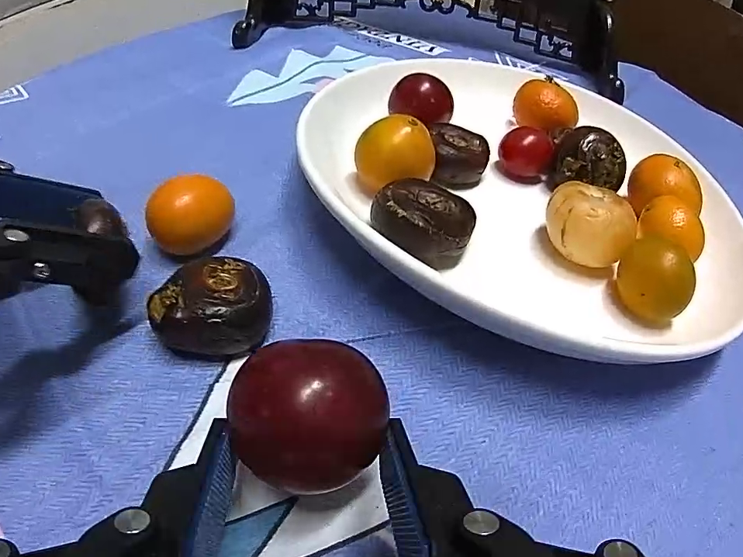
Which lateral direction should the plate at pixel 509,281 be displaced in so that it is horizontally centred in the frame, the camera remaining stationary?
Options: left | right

left

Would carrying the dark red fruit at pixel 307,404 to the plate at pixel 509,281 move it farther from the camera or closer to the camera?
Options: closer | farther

farther

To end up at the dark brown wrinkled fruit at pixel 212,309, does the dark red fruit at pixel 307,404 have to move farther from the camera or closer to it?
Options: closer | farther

farther

